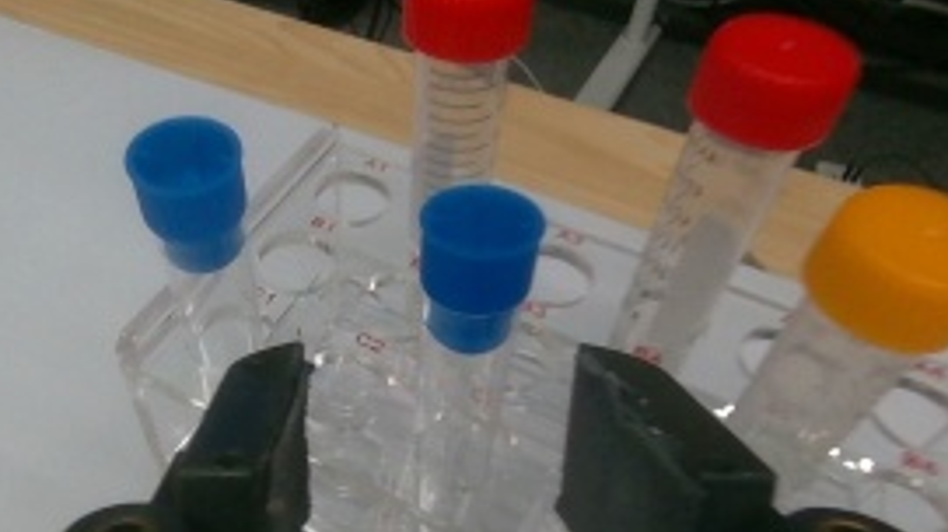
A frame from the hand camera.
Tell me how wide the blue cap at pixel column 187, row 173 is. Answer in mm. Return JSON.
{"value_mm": 14}
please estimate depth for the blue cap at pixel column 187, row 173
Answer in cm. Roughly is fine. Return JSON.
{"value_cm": 11}
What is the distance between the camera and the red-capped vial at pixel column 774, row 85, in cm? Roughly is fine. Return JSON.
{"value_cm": 11}
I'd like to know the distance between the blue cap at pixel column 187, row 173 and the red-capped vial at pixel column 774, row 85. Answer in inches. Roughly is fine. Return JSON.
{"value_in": 3}
